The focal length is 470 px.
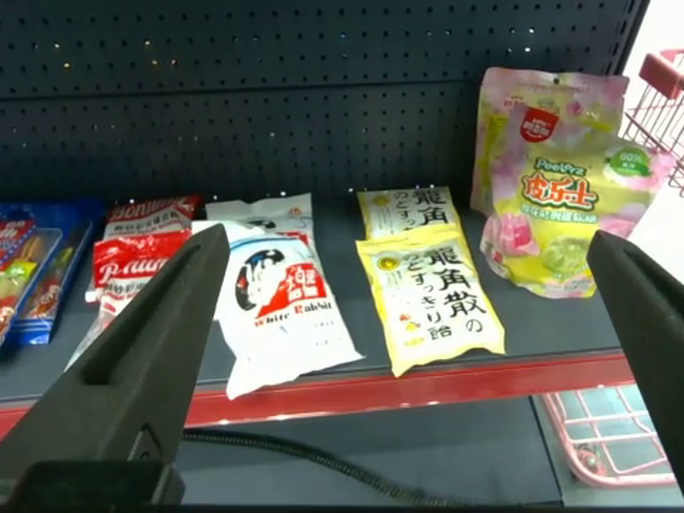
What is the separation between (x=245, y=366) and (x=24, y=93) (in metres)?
0.394

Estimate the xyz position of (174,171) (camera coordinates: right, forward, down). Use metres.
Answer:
(-0.213, 0.618, -0.108)

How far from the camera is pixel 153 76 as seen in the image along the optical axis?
531 millimetres

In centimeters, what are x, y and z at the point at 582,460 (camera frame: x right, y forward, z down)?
(38.8, 72.9, 33.1)

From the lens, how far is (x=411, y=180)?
638 mm

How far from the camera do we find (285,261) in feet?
1.626

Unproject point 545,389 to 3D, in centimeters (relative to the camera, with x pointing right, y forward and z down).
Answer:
(21.4, 48.2, 14.1)

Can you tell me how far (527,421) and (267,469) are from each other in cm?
44.1

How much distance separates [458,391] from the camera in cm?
46.8

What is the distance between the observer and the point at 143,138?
0.584m

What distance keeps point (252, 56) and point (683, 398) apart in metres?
0.521

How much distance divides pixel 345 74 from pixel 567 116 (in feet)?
0.841

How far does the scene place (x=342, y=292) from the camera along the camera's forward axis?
533mm

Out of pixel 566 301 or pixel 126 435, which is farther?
pixel 566 301

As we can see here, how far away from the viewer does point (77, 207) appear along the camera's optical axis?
0.623 m

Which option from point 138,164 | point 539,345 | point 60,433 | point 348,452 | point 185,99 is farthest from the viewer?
point 348,452

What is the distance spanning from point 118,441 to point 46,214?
63.1cm

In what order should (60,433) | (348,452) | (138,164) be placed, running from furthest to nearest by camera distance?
(348,452) → (138,164) → (60,433)

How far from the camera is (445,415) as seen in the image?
797 millimetres

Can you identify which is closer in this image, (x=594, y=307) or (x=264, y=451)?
(x=594, y=307)

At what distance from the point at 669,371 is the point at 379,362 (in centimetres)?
38.6

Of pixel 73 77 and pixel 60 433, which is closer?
pixel 60 433

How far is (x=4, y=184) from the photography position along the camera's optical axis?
626 mm
